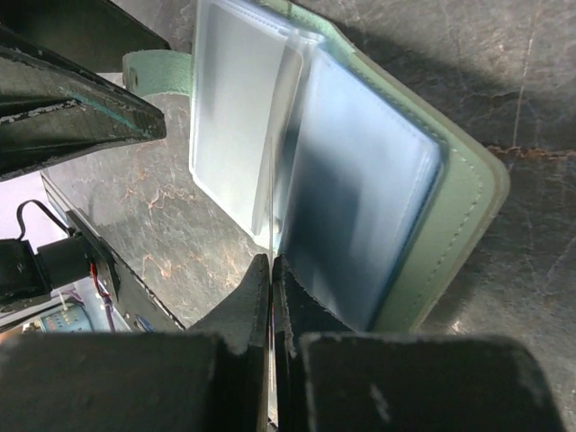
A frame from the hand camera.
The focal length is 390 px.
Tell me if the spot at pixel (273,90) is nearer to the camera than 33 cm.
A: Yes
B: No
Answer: A
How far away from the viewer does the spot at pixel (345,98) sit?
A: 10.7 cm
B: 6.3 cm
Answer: A
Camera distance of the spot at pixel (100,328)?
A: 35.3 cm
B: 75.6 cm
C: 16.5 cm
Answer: B
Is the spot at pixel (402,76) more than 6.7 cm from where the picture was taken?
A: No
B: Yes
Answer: B
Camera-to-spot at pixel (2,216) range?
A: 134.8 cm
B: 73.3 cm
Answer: B
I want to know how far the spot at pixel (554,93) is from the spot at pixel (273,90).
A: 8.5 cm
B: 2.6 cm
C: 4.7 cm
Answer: A
